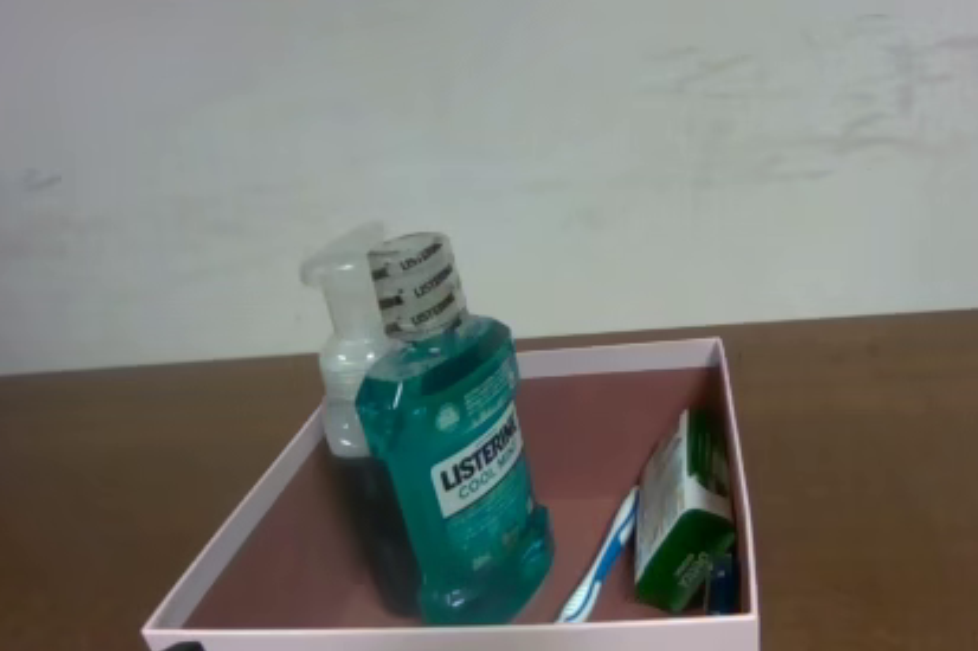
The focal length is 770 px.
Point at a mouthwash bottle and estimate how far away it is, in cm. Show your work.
Pixel: (436, 408)
Edges: (370, 446), (518, 415)
Size in the image = sqrt((518 - 370)^2 + (446 - 415)^2) = 151 px
Real size: about 6.2 cm
Distance = focal length * real size / size in the image = 770 * 6.2 / 151 = 31.6 cm
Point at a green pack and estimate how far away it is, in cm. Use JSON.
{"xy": [683, 531], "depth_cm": 32.0}
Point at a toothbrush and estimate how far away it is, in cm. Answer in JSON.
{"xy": [600, 566], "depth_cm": 37.2}
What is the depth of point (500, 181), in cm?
59.2
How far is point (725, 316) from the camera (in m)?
0.623
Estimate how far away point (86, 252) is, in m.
0.666
